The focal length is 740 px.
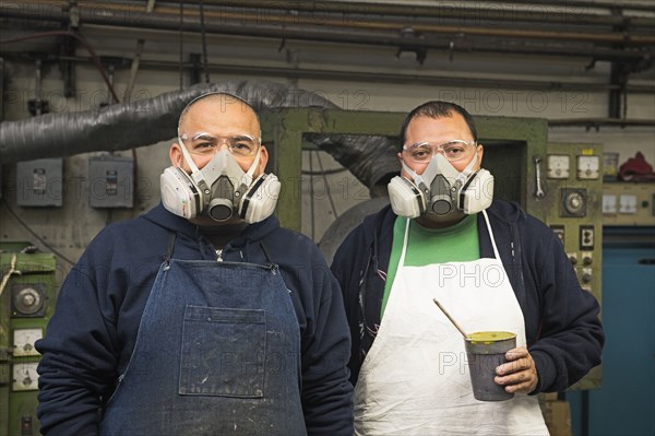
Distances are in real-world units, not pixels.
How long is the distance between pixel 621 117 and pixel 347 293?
3.10 m

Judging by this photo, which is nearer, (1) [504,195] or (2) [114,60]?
(1) [504,195]

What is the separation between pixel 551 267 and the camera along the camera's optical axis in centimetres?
166

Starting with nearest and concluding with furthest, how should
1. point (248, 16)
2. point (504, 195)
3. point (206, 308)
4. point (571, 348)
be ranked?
point (206, 308)
point (571, 348)
point (504, 195)
point (248, 16)

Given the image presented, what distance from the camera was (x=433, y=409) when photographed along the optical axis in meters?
1.66

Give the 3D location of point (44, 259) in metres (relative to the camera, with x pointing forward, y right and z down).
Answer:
(3.03, -1.16, 0.17)

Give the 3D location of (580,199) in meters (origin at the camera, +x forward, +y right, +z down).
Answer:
(2.95, 1.01, -0.07)

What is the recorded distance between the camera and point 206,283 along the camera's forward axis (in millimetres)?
1358

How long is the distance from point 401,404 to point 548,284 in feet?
1.40

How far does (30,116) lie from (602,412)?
10.7 feet

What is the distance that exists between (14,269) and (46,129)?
63 cm

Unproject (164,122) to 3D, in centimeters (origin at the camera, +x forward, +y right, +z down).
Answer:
(310, -68, -40)

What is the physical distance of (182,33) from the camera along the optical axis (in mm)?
3725

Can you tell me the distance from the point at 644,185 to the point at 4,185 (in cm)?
339

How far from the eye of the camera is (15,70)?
3.81 metres

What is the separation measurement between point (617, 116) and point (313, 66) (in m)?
1.78

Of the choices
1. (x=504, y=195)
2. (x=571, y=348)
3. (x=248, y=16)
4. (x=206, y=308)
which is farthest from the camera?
(x=248, y=16)

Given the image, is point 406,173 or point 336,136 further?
point 336,136

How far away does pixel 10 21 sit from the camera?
11.8 ft

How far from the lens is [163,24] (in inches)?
142

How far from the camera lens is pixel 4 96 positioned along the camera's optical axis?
374cm

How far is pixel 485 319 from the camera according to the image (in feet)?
5.42
